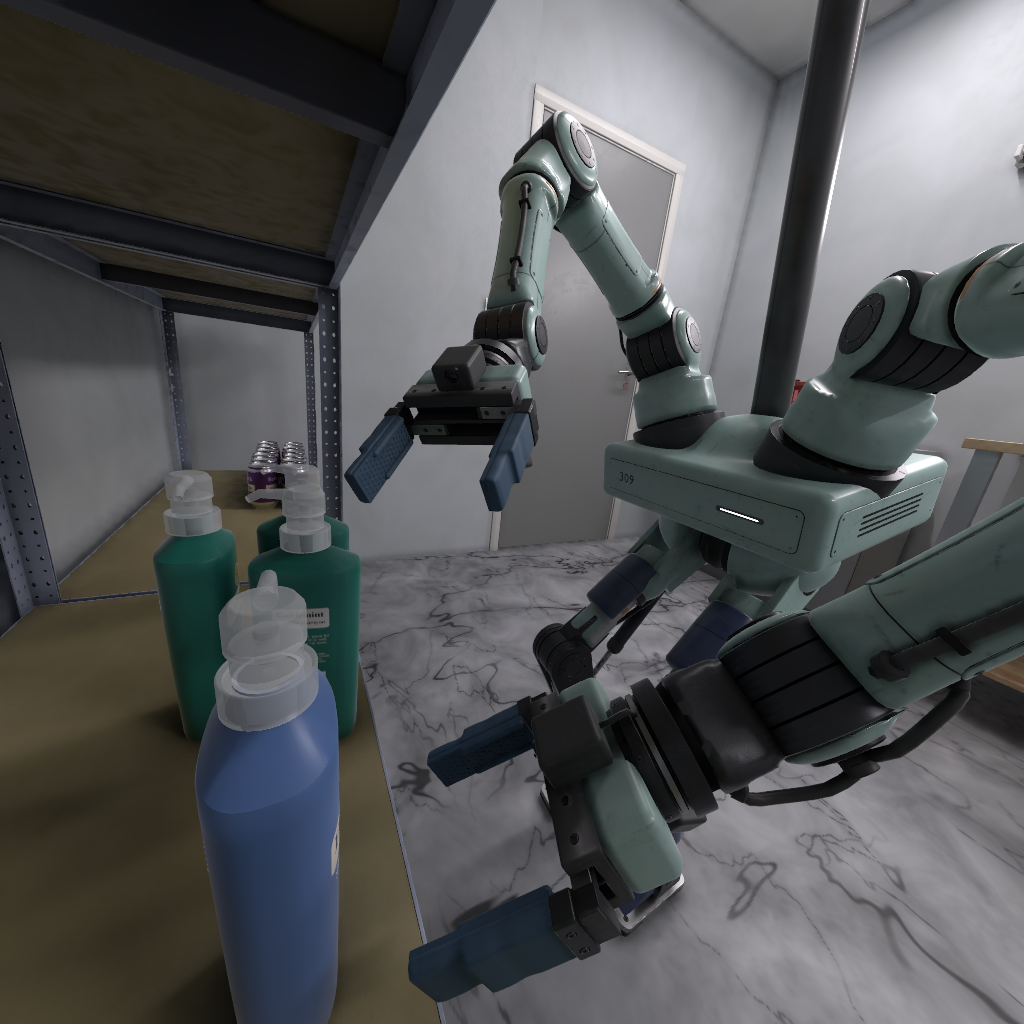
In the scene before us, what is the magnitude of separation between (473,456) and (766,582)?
5.126 ft

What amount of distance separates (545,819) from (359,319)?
68.40 inches

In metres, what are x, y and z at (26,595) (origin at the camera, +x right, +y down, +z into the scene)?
(-0.671, 0.115, 0.552)

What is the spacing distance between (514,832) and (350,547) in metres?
1.376

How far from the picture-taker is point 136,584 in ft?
2.110

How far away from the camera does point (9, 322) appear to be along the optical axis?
1.879 ft

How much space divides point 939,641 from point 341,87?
0.387 meters

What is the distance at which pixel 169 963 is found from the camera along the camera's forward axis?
24.7 cm

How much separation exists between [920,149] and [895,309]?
2285 millimetres

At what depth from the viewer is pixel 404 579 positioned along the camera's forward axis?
1777 mm

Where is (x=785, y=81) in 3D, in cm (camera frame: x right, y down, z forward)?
(145.1, -228.3, 212.0)

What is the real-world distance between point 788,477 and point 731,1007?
790 millimetres

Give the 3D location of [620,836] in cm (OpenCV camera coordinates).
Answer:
(4.9, 14.8, 18.2)

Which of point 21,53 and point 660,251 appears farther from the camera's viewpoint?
point 660,251

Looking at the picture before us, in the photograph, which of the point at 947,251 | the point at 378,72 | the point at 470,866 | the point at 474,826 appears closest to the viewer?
the point at 378,72

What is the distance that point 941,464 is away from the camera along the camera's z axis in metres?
0.538

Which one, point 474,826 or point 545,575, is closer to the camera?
point 474,826

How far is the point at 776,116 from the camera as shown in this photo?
2.165 metres

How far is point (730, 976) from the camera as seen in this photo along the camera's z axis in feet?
2.068

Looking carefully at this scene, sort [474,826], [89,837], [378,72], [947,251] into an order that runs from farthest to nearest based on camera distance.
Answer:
1. [947,251]
2. [474,826]
3. [89,837]
4. [378,72]

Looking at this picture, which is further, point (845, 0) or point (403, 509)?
point (403, 509)

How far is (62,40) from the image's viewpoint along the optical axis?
0.737 feet

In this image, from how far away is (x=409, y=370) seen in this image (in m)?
1.736
